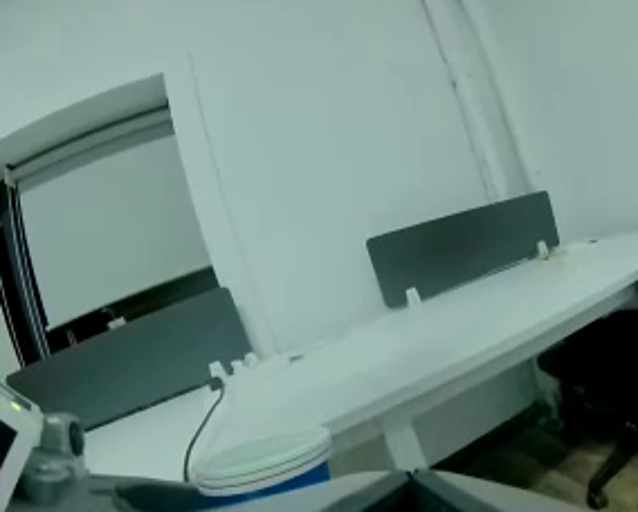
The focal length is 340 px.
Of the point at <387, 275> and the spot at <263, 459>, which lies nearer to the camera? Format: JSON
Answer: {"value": "spot at <263, 459>"}
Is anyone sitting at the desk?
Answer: No, nobody's there.
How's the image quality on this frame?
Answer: It's soft and low in detail, with a greenish tint over the whole scene.
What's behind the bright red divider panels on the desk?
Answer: The divider panels are dark grey, not red, and there's a white wall and a window with a blind behind them.
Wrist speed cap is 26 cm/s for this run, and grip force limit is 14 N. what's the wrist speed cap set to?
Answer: 26 cm/s
